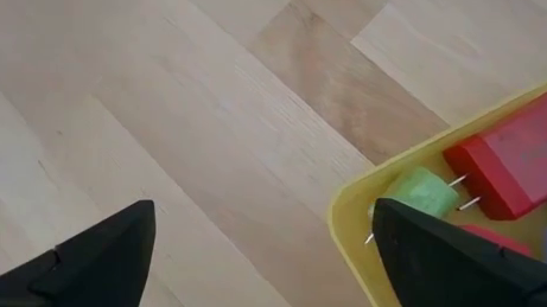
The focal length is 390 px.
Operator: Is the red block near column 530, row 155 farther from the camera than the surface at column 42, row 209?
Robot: No
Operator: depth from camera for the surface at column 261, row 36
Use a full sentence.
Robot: The camera's distance to the surface at column 261, row 36 comes out to 0.252 m.
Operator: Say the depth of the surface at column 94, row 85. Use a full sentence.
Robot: From the lens, the surface at column 94, row 85 is about 0.251 m away.
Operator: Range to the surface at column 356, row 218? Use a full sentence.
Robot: The surface at column 356, row 218 sits 0.229 m from the camera.
